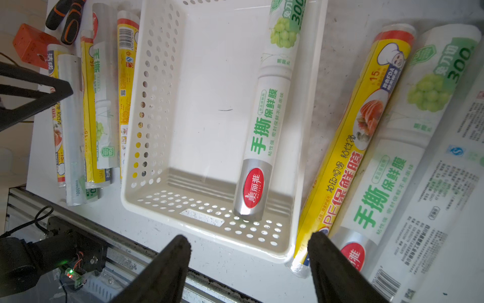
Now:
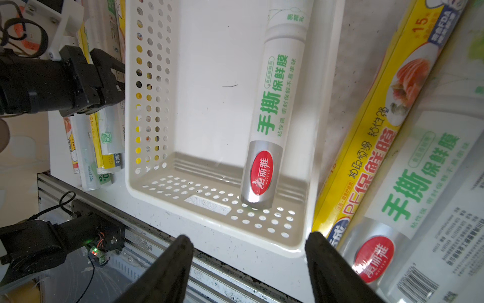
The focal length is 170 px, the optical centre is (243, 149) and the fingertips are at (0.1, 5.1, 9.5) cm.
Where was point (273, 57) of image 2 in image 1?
[265, 90]
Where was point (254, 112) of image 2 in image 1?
[248, 134]
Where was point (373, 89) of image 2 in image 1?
[343, 120]
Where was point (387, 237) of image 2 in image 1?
[359, 243]
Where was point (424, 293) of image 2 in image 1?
[390, 292]
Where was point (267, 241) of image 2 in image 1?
[257, 248]
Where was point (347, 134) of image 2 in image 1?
[325, 155]
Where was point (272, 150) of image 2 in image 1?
[263, 168]
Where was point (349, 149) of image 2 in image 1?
[326, 168]
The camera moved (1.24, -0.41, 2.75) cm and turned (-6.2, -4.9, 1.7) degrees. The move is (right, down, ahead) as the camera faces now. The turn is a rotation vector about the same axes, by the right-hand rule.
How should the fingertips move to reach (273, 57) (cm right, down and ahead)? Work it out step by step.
Match in image 1: (265, 90)
Lens distortion: small, but non-square pixels can throw off triangulation
Depth ≈ 18.8 cm
Right of the camera ≈ 3.4 cm
Down from the camera ≈ -9.5 cm
From the fingertips = (right, down, depth) - fingertips = (3.4, -9.5, 18.8) - (0.1, 5.1, 9.5) = (3.3, -14.6, 9.3) cm
Between the fingers? no
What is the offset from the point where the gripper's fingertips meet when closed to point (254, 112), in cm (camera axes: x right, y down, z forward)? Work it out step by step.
Match in image 1: (248, 134)
Lens distortion: small
Without the rotation = (248, 134) rotated by (6.2, 4.9, -1.7) degrees = (262, 115)
Shift in x = 262 - 254 = 8 px, too small to triangulate
Depth ≈ 20.7 cm
Right of the camera ≈ 1.5 cm
Down from the camera ≈ -4.2 cm
From the fingertips = (right, down, depth) - fingertips = (1.5, -4.2, 20.7) - (0.1, 5.1, 9.5) = (1.4, -9.3, 11.2) cm
Between the fingers? no
